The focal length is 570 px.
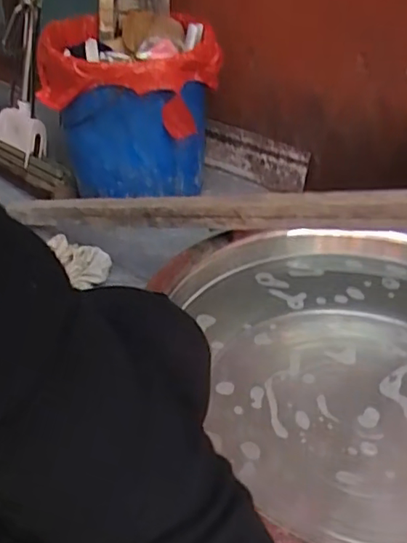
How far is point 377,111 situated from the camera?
1202 mm

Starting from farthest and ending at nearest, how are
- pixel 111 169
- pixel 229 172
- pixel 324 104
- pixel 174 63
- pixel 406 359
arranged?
1. pixel 229 172
2. pixel 324 104
3. pixel 111 169
4. pixel 174 63
5. pixel 406 359

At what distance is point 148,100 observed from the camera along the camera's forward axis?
1.043 m

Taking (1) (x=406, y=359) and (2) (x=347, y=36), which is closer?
(1) (x=406, y=359)

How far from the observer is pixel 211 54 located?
1.084 meters

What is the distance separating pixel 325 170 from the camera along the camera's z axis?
143.6 cm

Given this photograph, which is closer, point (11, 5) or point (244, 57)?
point (244, 57)

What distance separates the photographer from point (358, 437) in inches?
25.06

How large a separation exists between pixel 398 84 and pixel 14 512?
1036 mm

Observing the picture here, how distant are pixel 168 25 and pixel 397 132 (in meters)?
0.535

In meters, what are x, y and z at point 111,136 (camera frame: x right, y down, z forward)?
(-0.179, -0.262, 1.115)

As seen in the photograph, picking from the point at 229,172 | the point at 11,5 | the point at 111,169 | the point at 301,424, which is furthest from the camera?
the point at 11,5

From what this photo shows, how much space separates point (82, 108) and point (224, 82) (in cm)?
44.8

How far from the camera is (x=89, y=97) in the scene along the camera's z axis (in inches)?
42.45

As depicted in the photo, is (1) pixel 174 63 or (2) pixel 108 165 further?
(2) pixel 108 165

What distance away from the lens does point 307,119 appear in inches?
52.63

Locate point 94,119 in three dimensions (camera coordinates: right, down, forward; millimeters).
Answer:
(-210, -293, 1104)

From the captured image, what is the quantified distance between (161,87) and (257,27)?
0.268m

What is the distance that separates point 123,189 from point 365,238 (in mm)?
492

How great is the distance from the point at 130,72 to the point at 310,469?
0.728 m

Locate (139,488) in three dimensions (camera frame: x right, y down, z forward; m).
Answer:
(-0.029, 0.098, 0.258)

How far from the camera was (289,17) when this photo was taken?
1.065 metres

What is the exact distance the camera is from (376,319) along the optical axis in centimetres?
86.6
